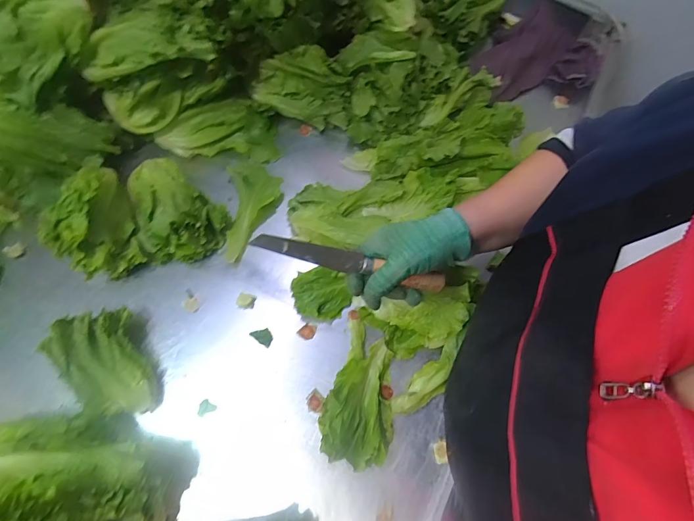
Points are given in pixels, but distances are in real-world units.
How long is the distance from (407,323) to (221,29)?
0.443 m

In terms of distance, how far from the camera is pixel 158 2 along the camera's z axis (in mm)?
446

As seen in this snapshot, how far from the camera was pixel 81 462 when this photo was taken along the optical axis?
1.124 feet

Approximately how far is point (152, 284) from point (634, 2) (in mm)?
1332

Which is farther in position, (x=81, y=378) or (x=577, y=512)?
(x=81, y=378)

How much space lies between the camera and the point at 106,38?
0.453m

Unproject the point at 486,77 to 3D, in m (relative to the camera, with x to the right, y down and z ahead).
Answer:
(0.233, -0.304, 0.629)

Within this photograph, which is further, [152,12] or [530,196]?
[152,12]

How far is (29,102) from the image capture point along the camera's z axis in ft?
1.526

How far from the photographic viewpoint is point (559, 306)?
26.1cm

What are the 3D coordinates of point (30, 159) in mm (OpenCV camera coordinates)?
(-421, -134, 503)

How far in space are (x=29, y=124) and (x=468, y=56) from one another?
671 millimetres

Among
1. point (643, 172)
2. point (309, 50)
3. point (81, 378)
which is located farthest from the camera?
point (309, 50)

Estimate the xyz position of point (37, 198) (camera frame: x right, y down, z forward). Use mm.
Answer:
(-447, -90, 545)

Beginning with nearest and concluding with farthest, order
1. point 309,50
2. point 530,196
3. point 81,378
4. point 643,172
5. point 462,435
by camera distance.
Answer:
point 643,172
point 462,435
point 530,196
point 81,378
point 309,50

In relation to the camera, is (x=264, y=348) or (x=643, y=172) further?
(x=264, y=348)

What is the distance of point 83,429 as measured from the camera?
0.392 metres

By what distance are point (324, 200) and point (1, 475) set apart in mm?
440

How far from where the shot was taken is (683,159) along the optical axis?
226 millimetres

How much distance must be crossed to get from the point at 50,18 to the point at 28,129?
0.458ft

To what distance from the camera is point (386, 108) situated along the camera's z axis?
1.879 ft

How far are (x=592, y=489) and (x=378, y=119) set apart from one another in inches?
20.46

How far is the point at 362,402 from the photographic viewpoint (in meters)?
0.439
